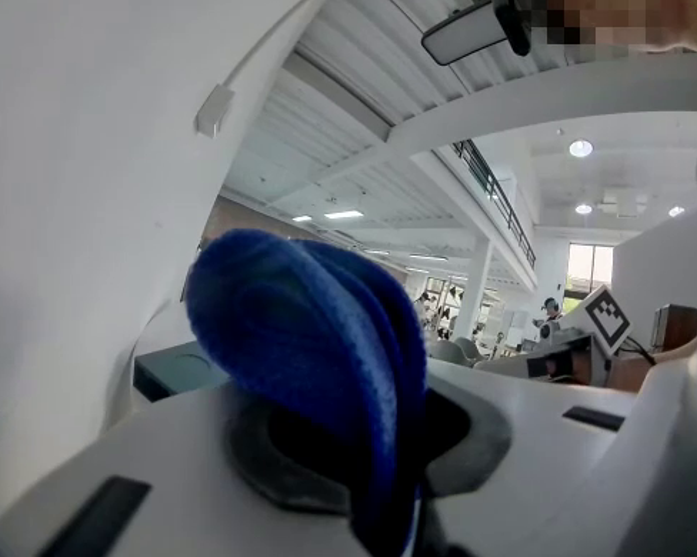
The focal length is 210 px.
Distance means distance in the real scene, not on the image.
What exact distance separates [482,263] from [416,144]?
2.392m

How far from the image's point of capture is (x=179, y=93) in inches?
7.00

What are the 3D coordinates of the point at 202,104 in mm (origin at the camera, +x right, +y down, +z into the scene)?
(-280, -314, 281)

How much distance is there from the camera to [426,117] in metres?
1.391

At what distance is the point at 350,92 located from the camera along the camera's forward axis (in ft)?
4.624

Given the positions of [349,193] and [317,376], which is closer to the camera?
[317,376]

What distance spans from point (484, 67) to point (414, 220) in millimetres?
3097

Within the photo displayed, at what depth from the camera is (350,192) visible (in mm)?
3488

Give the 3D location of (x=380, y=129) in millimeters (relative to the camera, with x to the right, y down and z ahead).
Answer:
(286, -1342, 1651)

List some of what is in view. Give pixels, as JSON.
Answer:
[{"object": "cloth", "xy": [316, 344]}]

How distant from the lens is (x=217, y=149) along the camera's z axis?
2.324 feet

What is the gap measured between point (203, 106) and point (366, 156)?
7.261 feet

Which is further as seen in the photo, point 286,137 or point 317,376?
point 286,137

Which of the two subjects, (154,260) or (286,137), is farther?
(286,137)

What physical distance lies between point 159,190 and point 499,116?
169.7cm

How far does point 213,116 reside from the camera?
0.302 metres

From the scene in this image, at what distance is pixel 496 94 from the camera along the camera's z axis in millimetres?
929

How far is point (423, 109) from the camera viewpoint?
1.378 m
